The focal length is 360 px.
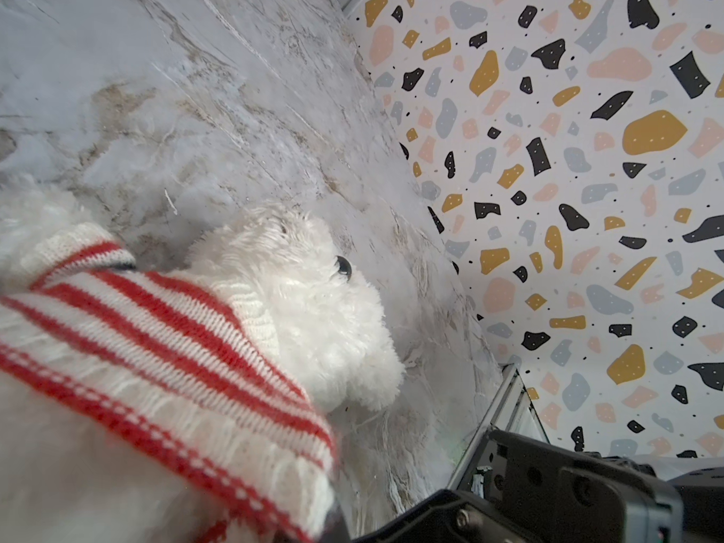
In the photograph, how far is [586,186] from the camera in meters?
0.634

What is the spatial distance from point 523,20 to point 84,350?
0.748m

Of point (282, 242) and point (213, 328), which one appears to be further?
point (282, 242)

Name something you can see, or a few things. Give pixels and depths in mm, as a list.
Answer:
- red-and-white striped sweater (135, 339): 100 mm

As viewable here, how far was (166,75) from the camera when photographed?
0.280 m

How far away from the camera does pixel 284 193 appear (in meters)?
0.346

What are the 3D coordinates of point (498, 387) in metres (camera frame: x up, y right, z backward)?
(-0.175, 0.211, -0.599)

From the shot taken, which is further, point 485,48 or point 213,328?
point 485,48

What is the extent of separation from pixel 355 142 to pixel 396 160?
115 millimetres

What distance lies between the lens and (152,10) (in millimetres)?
296

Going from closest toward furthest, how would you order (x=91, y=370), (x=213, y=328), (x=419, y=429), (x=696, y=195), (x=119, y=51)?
(x=91, y=370) → (x=213, y=328) → (x=119, y=51) → (x=419, y=429) → (x=696, y=195)

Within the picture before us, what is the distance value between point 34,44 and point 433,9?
653mm

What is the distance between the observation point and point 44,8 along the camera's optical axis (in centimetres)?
21.7

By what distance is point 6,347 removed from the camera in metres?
0.085

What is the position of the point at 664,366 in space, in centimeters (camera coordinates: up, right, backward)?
(-13.9, 45.4, -61.8)

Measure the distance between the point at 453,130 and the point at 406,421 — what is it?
20.40 inches

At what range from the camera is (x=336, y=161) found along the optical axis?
0.455 m

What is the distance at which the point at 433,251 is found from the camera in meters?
0.593
